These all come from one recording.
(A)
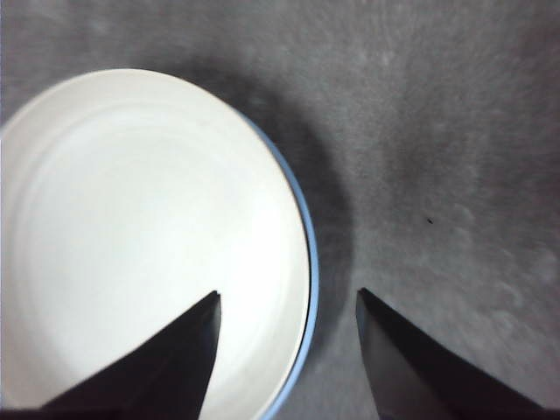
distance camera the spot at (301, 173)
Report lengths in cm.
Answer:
Roughly 21 cm.
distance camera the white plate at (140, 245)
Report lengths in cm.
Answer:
Roughly 23 cm from the viewpoint.
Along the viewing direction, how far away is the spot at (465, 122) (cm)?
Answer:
18 cm from the camera.
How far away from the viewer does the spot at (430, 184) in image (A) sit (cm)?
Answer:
I'd estimate 19 cm.
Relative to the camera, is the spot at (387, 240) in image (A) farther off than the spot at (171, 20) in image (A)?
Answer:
no
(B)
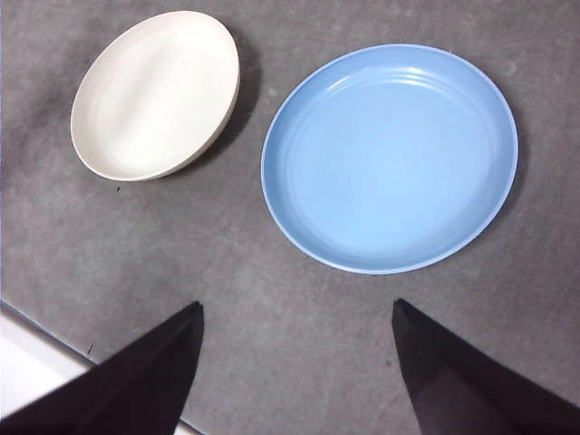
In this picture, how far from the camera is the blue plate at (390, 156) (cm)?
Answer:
Somewhere near 34 cm.
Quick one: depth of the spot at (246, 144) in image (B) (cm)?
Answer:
Maybe 40 cm.
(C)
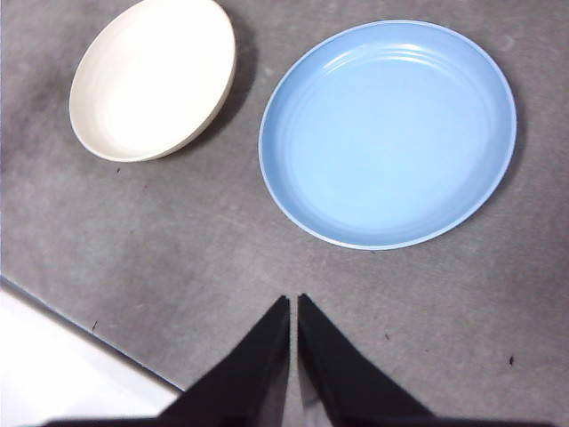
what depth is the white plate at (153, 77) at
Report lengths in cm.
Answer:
The camera is 44 cm from the white plate at (153, 77).
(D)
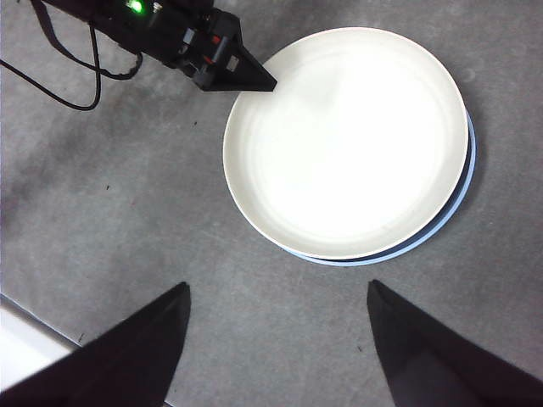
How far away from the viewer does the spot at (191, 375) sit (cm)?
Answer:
Estimated at 33 cm.
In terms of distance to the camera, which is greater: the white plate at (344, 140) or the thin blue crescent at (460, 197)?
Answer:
Looks like the white plate.
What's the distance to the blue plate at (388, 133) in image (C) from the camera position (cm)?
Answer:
It's 34 cm away.
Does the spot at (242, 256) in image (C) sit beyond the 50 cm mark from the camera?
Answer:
no
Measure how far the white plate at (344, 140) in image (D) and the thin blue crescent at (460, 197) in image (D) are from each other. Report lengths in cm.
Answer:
Just about 11 cm.
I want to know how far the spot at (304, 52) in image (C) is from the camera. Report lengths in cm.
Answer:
About 40 cm.
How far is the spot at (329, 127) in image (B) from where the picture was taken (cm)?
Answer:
Estimated at 37 cm.
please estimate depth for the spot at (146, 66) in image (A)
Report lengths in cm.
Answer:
Looks like 25 cm.
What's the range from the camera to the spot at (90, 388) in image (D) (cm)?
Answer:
The spot at (90, 388) in image (D) sits about 7 cm away.
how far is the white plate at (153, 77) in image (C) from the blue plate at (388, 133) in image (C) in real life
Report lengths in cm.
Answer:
Close to 27 cm.
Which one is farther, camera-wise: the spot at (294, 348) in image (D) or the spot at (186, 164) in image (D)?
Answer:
The spot at (186, 164) in image (D), it's more distant.
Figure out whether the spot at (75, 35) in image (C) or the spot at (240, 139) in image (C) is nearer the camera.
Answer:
The spot at (240, 139) in image (C) is nearer.
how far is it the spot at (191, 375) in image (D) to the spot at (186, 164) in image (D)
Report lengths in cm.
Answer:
Best guess: 20 cm.
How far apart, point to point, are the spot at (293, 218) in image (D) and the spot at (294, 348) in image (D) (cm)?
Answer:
About 11 cm.
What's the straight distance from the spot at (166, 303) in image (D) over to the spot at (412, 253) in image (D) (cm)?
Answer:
Close to 25 cm.
